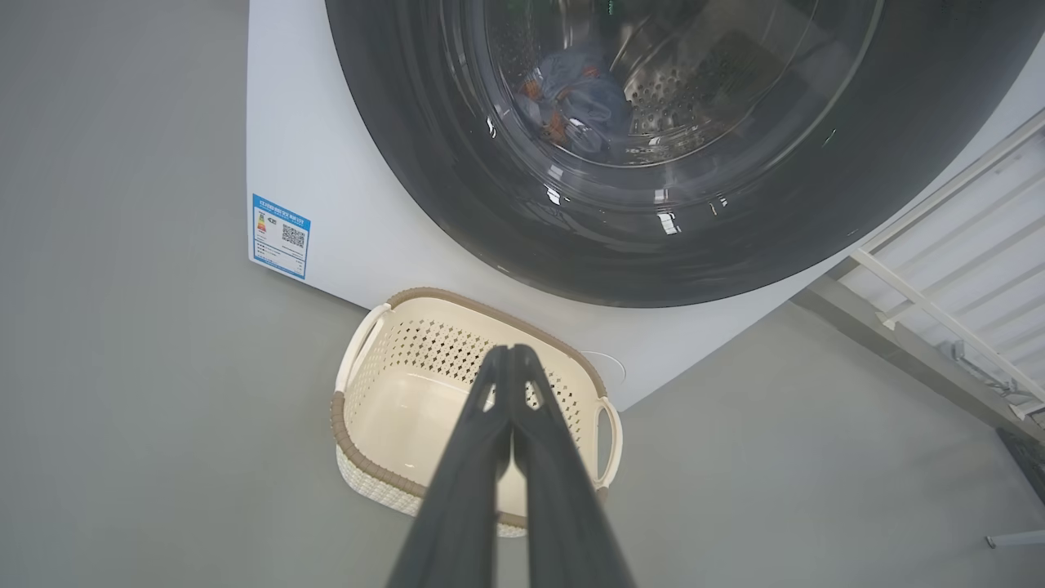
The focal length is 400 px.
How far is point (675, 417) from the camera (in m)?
0.67
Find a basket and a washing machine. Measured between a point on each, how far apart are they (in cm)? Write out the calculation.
Basket: pixel (422, 341), depth ≈ 48.9 cm
Washing machine: pixel (669, 209), depth ≈ 37.3 cm
Offset across the image ≈ 29.8 cm
Depth offset = 48.9 - 37.3 = 11.6 cm
Straight-line distance = sqrt(offset across the image^2 + depth offset^2) = sqrt(29.8^2 + 11.6^2) = 32.0 cm
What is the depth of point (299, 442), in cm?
40.2
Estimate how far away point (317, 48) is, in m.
0.31
